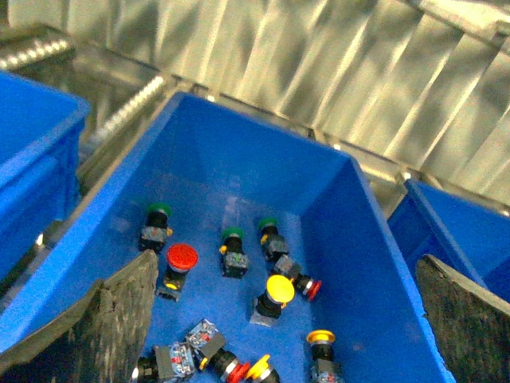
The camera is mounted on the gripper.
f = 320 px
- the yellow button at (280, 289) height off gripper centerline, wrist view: 25cm down
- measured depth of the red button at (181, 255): 41cm
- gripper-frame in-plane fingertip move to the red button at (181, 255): 11cm to the left, then 20cm down
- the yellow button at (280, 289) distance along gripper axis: 23cm
